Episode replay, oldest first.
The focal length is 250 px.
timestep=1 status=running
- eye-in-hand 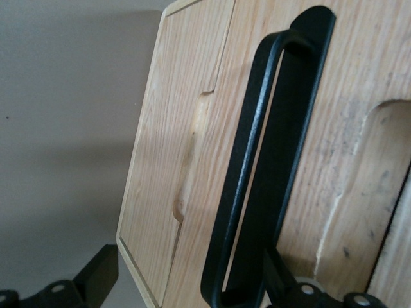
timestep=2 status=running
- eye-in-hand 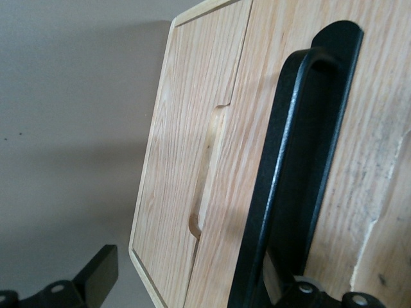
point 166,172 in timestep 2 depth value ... 28.9 centimetres
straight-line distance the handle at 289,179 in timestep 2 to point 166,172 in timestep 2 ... 17.9 centimetres
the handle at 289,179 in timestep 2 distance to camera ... 13.6 centimetres
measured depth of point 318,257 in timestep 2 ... 13.1 centimetres
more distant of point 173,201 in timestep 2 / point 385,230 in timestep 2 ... Point 173,201 in timestep 2
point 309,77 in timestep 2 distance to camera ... 13.0 centimetres
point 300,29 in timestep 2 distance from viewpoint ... 15.6 centimetres
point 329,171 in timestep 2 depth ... 13.1 centimetres
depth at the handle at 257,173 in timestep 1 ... 15.2 centimetres
